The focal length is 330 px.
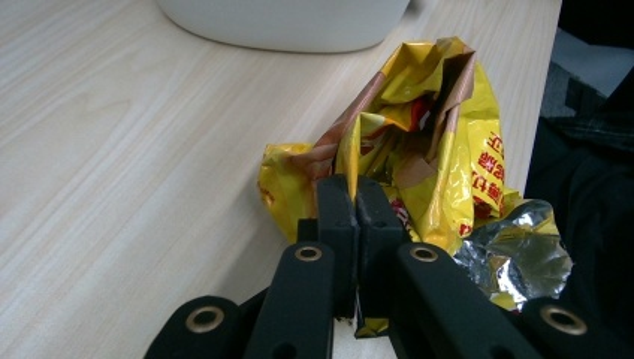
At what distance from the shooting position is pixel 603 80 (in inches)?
51.66

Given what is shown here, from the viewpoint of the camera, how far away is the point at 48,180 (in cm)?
15.9

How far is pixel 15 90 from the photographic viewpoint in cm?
17.7

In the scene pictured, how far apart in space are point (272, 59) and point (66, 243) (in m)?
0.156

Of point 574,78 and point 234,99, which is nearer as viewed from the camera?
point 234,99

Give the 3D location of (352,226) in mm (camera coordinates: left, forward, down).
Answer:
(-9, 80, 12)

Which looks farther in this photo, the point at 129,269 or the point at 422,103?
the point at 129,269

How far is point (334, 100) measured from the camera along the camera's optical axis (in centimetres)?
21.1

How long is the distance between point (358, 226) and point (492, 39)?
265 millimetres

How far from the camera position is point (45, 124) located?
17.1cm

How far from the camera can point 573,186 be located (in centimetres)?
34.0

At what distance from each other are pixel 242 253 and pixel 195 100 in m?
0.097

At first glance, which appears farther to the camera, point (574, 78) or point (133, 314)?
point (574, 78)

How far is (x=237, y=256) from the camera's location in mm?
159

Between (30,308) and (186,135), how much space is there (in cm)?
10.3

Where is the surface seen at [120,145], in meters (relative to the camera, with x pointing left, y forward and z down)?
(0.106, 0.173, -0.018)

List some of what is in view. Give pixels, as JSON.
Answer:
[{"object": "crumpled yellow snack wrapper", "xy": [435, 142]}]

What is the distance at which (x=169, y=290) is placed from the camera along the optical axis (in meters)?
0.147
